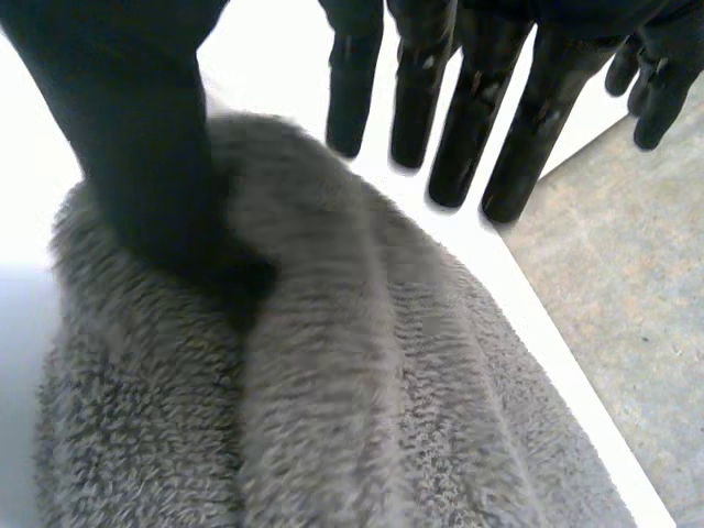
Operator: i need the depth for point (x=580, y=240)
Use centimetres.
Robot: The camera is 75.4 cm from point (x=580, y=240).
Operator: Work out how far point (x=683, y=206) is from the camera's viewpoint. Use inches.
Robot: Roughly 25.9 in.
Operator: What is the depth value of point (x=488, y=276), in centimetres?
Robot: It's about 60.5 cm away.
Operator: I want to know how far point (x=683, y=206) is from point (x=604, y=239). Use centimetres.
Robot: Roughly 11.6 cm in a straight line.
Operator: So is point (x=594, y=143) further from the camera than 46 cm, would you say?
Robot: Yes
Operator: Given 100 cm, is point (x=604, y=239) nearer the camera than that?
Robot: Yes
